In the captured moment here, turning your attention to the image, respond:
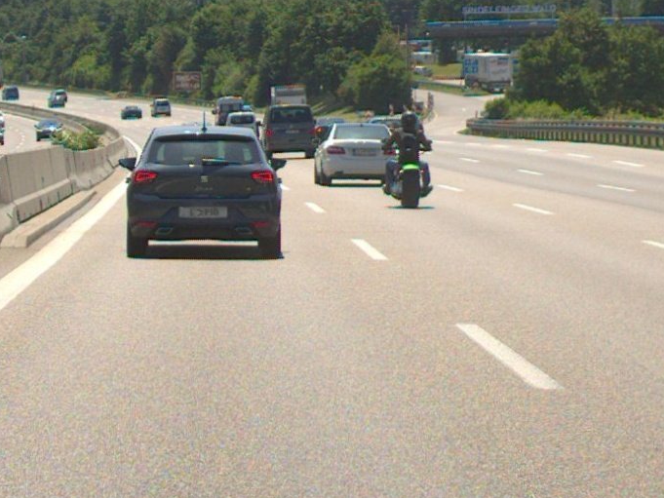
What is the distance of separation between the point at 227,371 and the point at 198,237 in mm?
15660

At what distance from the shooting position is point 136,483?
1368 cm

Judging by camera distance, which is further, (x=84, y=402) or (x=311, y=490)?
(x=84, y=402)

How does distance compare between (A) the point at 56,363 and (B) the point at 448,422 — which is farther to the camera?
(A) the point at 56,363

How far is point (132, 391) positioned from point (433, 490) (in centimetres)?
489

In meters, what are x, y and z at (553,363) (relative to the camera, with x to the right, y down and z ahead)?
(1.36, 0.70, 20.56)

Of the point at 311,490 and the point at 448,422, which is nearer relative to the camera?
the point at 311,490

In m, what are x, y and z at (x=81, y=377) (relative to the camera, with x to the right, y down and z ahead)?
(-1.42, 0.72, 18.99)

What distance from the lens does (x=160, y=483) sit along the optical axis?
13.7 meters

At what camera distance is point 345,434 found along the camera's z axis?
1579 centimetres

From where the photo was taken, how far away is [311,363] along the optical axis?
20197mm

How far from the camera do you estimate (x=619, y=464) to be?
14.6 m

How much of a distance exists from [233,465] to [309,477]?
0.60 metres

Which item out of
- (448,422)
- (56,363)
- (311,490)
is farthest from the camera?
(56,363)

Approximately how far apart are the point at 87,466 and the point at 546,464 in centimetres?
201

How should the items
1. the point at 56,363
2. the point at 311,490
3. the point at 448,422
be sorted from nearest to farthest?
the point at 311,490 < the point at 448,422 < the point at 56,363

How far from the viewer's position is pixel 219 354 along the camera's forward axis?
21048mm

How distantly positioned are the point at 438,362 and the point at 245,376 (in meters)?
1.94

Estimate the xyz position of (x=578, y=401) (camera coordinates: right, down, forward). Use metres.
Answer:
(1.30, 0.80, 17.76)

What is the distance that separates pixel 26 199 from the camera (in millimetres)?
40426

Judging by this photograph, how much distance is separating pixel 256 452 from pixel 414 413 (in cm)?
216

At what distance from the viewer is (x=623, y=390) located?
1855cm

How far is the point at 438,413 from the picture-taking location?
668 inches
